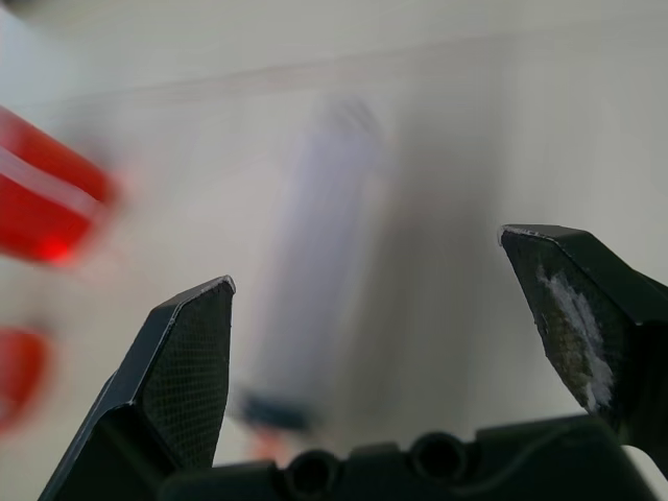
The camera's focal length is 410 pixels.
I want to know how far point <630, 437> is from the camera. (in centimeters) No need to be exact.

6 centimeters

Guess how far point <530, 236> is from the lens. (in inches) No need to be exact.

3 inches

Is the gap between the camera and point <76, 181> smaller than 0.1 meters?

No

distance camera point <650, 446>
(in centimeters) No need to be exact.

6 centimeters

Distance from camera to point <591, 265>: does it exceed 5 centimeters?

Yes

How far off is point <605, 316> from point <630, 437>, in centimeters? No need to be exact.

2 centimeters

